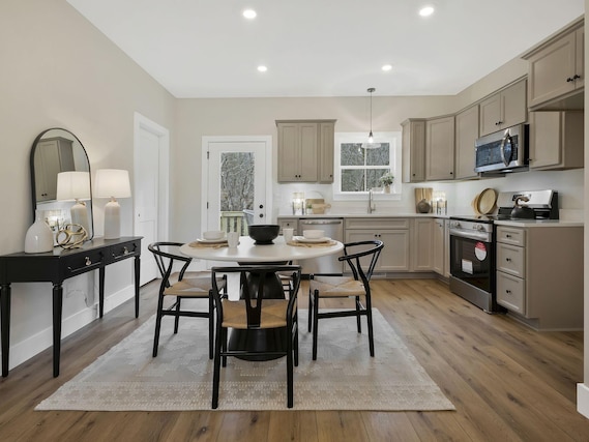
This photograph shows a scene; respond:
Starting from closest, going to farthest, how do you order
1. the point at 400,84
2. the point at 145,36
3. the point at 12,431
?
the point at 12,431 → the point at 145,36 → the point at 400,84

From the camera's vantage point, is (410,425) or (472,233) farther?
(472,233)

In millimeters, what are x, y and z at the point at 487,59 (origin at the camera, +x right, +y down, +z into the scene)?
(2246, -1883, 3895)

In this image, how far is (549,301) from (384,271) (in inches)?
81.3

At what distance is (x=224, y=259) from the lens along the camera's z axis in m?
1.86

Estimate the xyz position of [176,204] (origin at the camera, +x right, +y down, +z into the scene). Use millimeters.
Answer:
(-1820, -256, 5212)

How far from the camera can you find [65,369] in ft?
7.21

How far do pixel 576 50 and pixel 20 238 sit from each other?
404cm

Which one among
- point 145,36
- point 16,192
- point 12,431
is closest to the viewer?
point 12,431

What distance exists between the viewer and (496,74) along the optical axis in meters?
4.19

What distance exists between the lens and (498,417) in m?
1.67

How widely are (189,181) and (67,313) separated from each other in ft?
9.16

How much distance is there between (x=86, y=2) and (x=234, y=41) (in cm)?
129

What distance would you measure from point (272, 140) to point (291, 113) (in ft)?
1.65

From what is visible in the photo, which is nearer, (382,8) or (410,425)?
(410,425)

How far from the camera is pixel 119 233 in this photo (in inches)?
117

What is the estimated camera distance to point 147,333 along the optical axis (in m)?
2.75

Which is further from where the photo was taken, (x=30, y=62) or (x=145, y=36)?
(x=145, y=36)

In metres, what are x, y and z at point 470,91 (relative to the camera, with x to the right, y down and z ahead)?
(2.51, -1.84, 4.77)

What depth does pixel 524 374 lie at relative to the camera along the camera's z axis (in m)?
2.10

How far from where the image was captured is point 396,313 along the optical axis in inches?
130

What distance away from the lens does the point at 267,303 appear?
6.72 feet

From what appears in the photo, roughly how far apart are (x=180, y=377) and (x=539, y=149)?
357 centimetres
